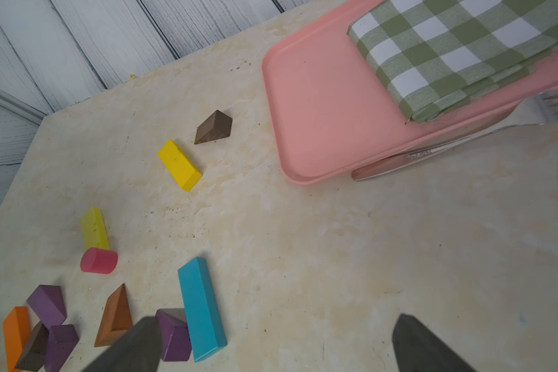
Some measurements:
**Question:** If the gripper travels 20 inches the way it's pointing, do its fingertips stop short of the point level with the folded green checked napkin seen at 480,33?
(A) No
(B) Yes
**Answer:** (A)

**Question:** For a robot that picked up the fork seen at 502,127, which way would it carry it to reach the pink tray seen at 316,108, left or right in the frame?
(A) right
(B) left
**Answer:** (B)

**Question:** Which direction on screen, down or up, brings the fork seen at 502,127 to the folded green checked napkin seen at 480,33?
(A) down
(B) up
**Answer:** (B)

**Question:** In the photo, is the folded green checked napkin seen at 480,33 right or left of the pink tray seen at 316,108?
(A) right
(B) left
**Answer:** (A)

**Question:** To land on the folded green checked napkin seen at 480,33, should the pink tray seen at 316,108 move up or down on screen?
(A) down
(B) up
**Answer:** (B)

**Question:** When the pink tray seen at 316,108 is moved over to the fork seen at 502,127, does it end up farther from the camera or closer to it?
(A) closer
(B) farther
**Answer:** (A)

